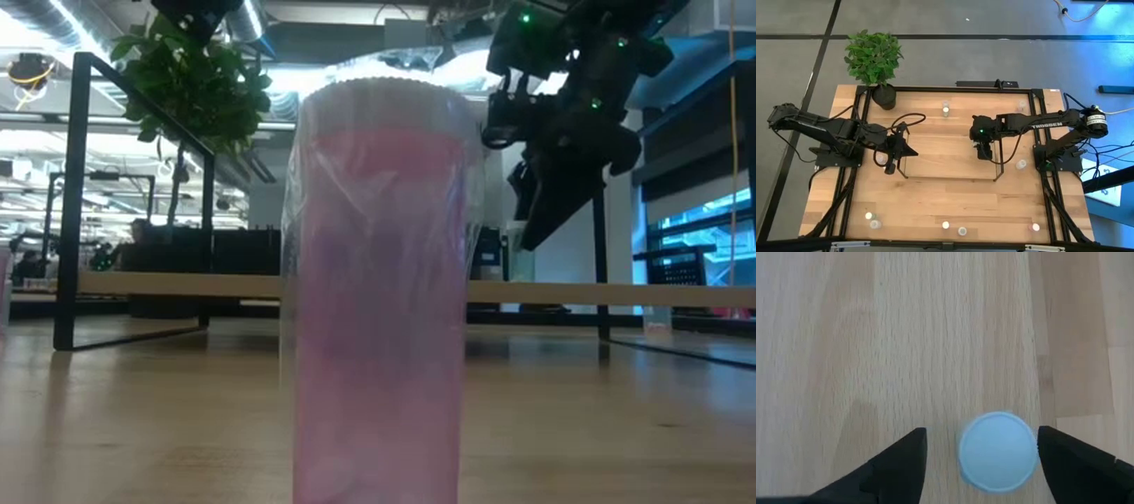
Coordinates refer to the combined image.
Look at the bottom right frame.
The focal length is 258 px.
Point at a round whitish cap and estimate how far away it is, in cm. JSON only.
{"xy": [998, 451], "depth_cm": 8.3}
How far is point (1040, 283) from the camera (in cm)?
20.3
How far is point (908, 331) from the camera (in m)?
0.147
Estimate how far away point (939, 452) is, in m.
0.141
